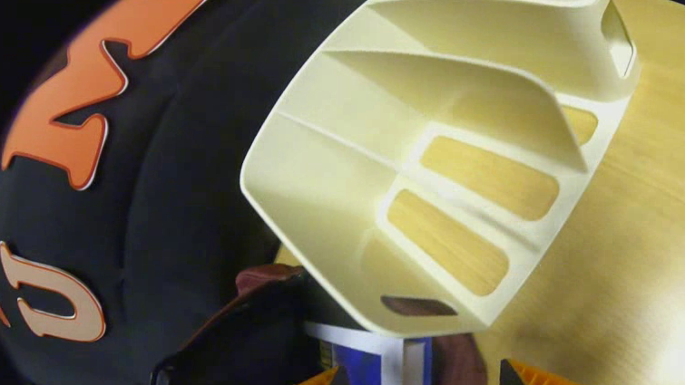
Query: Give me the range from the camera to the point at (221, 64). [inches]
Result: Roughly 15.5 inches.
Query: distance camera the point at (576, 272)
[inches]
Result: Roughly 6.5 inches.
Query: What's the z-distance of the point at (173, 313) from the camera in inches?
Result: Roughly 18.8 inches.
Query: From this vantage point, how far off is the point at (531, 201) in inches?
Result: Roughly 8.4 inches.
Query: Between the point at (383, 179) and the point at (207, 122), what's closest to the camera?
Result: The point at (383, 179).
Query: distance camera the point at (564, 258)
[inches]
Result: Roughly 7.0 inches.
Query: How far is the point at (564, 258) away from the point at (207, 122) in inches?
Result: Roughly 19.8 inches.
